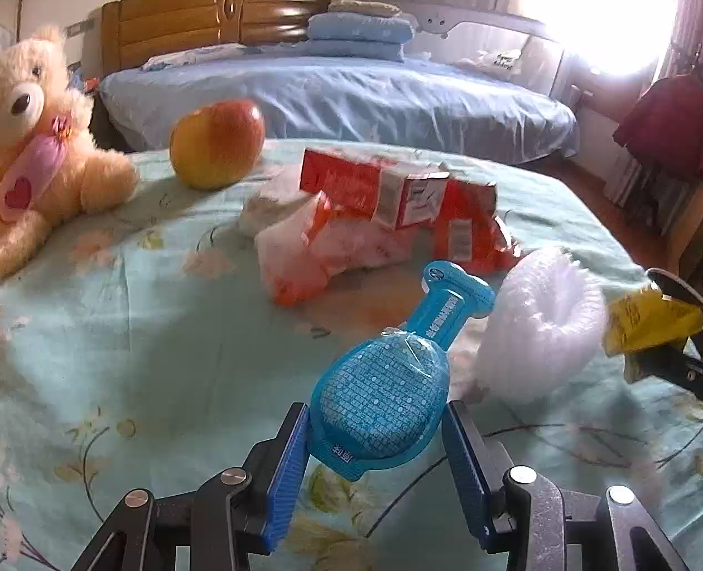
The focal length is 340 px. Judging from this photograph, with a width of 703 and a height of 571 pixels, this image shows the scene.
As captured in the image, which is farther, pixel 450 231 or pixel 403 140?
pixel 403 140

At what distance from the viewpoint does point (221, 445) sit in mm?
127

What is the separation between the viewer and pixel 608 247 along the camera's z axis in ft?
0.94

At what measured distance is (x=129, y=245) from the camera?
0.739 feet

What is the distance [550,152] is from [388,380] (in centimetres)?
149.2

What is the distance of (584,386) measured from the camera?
0.16 meters

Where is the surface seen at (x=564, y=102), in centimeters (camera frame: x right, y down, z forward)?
(116.7, -109.0, 147.4)

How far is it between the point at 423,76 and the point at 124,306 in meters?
0.75

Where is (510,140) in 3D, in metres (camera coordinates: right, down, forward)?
(0.463, -0.449, 0.887)

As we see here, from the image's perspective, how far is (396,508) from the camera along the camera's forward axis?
11.2 cm

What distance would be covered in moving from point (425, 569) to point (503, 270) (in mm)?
194

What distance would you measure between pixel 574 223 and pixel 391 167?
0.25 m

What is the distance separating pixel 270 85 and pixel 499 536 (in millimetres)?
564

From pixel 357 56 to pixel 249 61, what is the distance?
1.813 feet

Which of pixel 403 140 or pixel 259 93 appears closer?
pixel 259 93

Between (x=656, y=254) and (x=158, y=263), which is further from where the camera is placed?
(x=656, y=254)

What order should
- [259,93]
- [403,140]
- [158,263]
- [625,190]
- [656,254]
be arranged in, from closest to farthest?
[158,263]
[259,93]
[403,140]
[656,254]
[625,190]

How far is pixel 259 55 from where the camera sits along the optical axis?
1.47 m

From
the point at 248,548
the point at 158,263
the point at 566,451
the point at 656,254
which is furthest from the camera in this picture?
the point at 656,254

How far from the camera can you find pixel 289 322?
0.597 ft

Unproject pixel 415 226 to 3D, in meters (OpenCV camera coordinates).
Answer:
(0.037, -0.035, 0.198)

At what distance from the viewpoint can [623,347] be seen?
142mm

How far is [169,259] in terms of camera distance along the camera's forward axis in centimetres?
21.5
